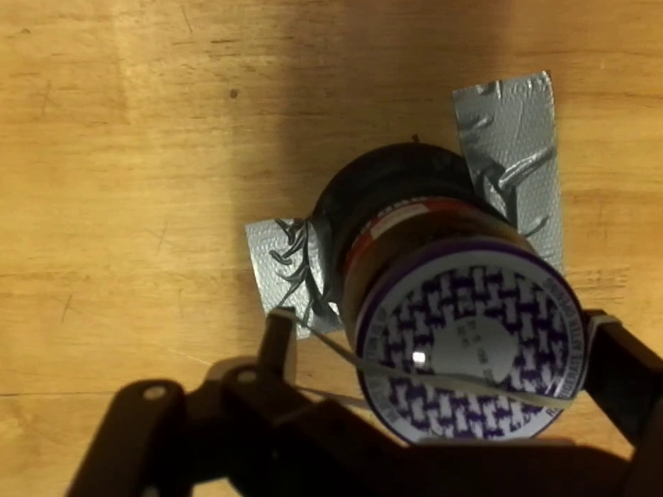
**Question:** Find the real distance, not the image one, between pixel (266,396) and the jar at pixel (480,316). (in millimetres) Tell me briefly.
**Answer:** 69 mm

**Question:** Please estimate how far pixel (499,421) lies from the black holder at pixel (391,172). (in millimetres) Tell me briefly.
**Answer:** About 136 mm.

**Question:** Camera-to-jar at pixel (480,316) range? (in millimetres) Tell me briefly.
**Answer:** 147 mm from the camera.

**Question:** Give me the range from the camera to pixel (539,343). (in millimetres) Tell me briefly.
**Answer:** Maybe 148 mm.

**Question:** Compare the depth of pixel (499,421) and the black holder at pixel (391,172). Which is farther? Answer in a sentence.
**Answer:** The black holder at pixel (391,172) lies farther out.

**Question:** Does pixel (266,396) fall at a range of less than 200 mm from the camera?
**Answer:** yes

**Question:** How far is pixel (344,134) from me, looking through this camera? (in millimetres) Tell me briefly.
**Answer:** About 262 mm.

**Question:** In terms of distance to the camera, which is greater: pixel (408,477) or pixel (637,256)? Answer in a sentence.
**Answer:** It would be pixel (637,256).

